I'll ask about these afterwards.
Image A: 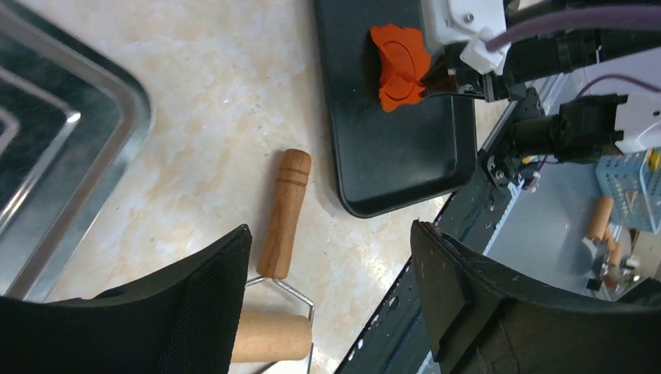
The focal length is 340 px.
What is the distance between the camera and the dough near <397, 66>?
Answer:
0.396m.
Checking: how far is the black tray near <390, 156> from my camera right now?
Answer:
0.404m.
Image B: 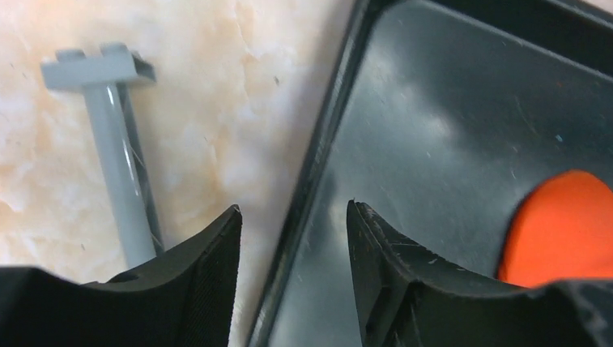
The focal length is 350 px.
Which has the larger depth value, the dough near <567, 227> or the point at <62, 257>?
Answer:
The dough near <567, 227>.
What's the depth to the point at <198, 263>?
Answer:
0.083m.
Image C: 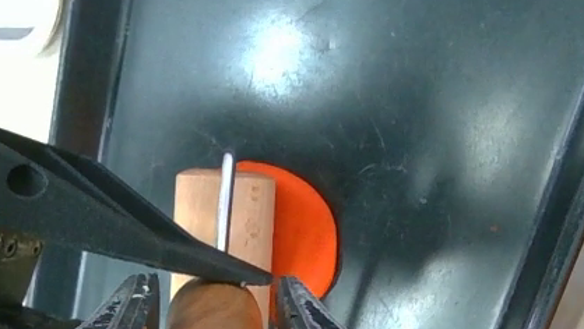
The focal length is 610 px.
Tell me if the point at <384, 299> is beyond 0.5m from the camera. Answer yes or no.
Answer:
No.
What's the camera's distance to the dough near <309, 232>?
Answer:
0.249m.
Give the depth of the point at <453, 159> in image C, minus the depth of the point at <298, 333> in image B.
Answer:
0.039m.
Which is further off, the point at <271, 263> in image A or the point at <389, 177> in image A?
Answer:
The point at <389, 177> in image A.
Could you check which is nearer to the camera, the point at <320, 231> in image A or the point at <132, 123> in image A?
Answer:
The point at <132, 123> in image A.
